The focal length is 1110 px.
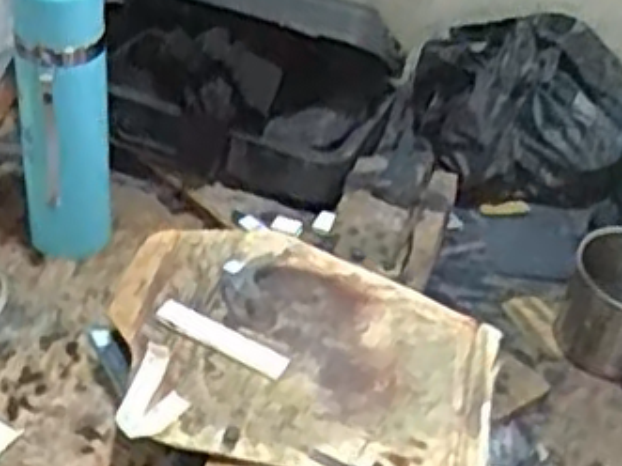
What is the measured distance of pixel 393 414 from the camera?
26.42 inches

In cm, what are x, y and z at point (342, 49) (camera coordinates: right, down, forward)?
(2.2, -13.4, 82.3)

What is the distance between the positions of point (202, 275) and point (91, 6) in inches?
7.55

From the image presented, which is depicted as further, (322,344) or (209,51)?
(209,51)

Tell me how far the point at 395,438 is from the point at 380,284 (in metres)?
0.12

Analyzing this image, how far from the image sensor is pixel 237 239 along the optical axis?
0.76 metres

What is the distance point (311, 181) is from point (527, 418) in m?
0.24

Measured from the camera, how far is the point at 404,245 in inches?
31.96

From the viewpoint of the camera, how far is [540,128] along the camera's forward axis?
2.918 ft

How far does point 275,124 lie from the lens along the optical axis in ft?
2.76

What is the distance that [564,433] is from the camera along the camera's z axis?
2.402 ft

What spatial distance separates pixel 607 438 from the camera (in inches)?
28.96

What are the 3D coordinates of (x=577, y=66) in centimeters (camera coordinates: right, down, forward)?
(20.7, -13.0, 90.0)

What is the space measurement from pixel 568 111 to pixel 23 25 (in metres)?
0.43

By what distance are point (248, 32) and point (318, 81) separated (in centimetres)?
6.3

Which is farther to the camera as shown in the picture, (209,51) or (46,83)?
(209,51)

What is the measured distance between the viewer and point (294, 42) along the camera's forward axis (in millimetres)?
819

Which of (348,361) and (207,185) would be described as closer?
(348,361)

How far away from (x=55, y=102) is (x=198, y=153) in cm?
15.4

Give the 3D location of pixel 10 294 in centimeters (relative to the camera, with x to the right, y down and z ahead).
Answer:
(-22.1, 4.5, 79.7)

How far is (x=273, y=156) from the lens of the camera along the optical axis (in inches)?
33.43
